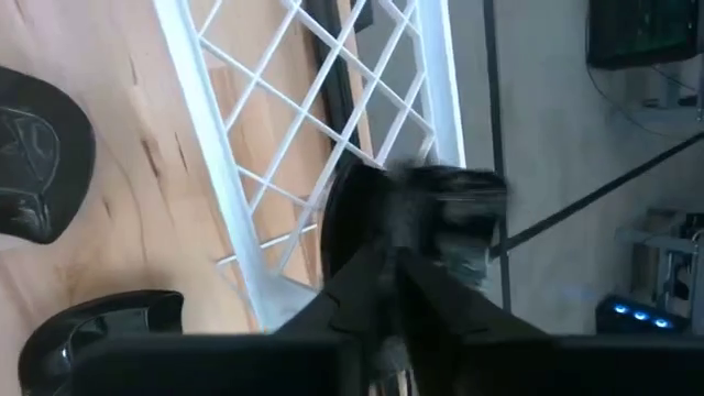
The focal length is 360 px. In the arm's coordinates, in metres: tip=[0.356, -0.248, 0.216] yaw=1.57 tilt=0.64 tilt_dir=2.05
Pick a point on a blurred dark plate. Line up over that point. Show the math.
Blurred dark plate: pixel (424, 215)
Spot straight below the gripper: (219, 204)
Offset right in the picture ~ 0.009 m
Offset up in the picture ~ 0.015 m (measured parallel to the ground, though from here the point appears below the landing spot)
Picture right, in the arm's axes = (cos(yaw), sin(yaw)) = (cos(1.57), sin(1.57)) = (0.001, 1.000)
Picture up, in the arm's axes = (-sin(yaw), cos(yaw)) = (-1.000, 0.001)
Move = offset right * picture right + offset up * picture up = 0.009 * (0.001, 1.000) + 0.015 * (-1.000, 0.001) = (-0.015, 0.009) m
Target = tip + move = (0.356, -0.248) + (-0.015, 0.009) = (0.341, -0.239) m
Distance to move = sqrt((-0.015)**2 + 0.009**2) = 0.017 m
Lined up to begin with (within 0.02 m)? 0.017 < 0.02, so yes
